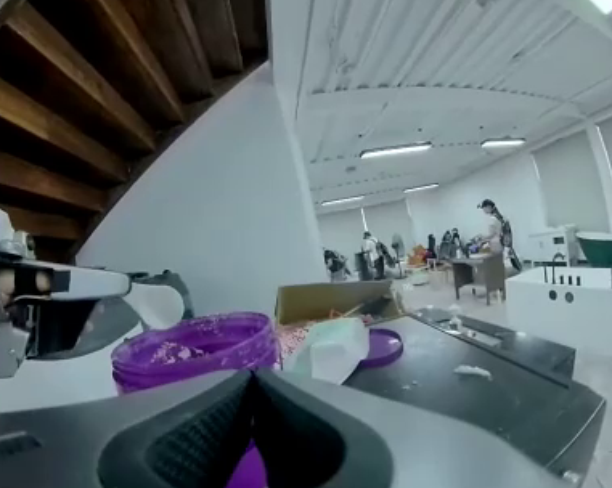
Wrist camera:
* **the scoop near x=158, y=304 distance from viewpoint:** 0.22 m
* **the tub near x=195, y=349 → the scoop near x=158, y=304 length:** 0.08 m
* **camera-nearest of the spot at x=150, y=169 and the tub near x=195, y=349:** the tub near x=195, y=349
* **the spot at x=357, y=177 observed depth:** 4.01 m
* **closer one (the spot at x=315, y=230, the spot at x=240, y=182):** the spot at x=240, y=182
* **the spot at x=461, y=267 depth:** 3.91 m
